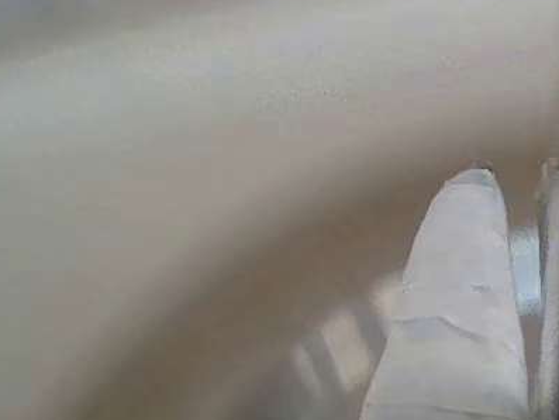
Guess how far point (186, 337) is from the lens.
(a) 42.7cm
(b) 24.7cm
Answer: b
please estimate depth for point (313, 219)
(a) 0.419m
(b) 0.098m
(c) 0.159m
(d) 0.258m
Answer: d
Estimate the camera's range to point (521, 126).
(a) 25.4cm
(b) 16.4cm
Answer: a
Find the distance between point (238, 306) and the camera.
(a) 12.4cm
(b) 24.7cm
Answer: b
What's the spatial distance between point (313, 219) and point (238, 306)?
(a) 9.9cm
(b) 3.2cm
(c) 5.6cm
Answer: b
